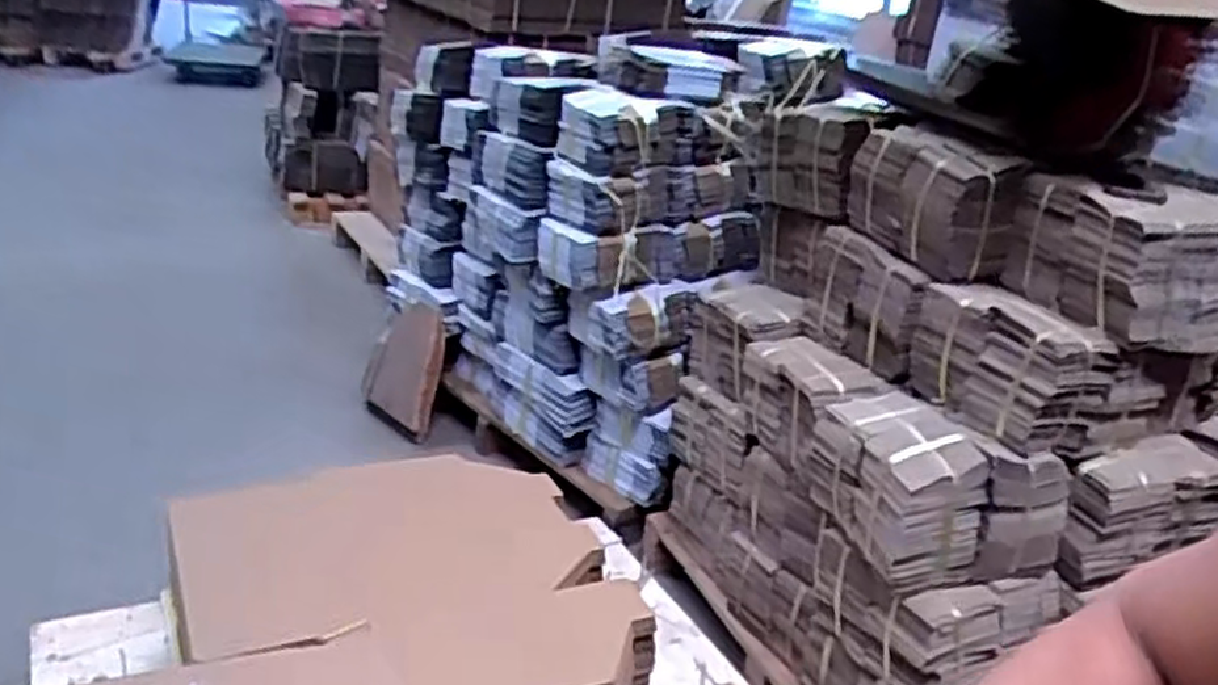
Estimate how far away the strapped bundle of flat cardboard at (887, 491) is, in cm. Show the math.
Endpoints: (898, 390), (898, 593)
True span ~ 29.1 cm
Span in the image = 593 - 390 = 203 px
Focal length ~ 1010 px
Depth = focal length * true span / span in the image = 1010 * 29.1 / 203 = 144.8 cm
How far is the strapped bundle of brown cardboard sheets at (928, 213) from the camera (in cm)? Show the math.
Endpoints: (850, 169), (1013, 223)
True span ~ 26.8 cm
Span in the image = sqrt((1013 - 850)**2 + (223 - 169)**2) = 172 px
Depth = focal length * true span / span in the image = 1010 * 26.8 / 172 = 157.4 cm
